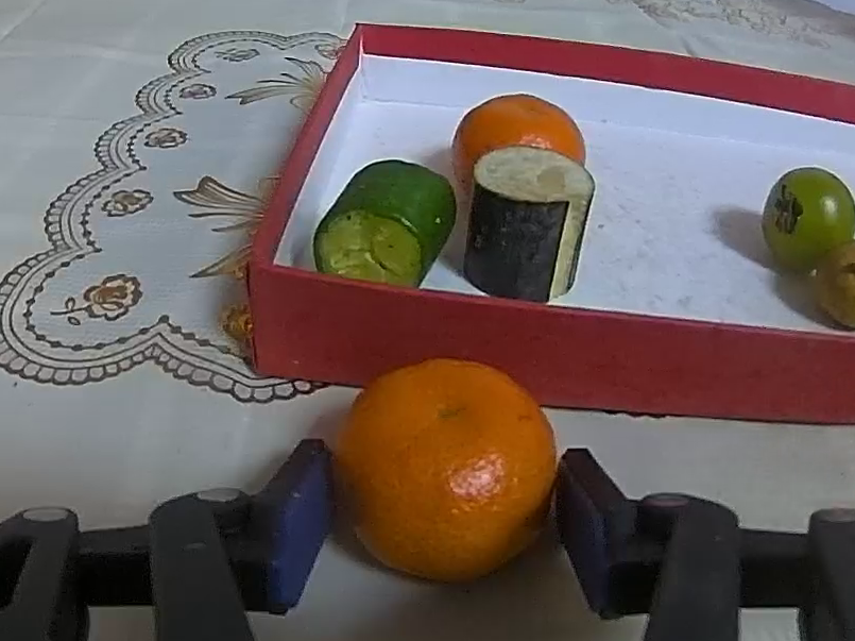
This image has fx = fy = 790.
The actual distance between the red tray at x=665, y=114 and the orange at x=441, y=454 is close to 249 millimetres.
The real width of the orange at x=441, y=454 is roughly 39 millimetres.
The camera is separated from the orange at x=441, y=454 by 133 millimetres.
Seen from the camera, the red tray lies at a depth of 339 millimetres.
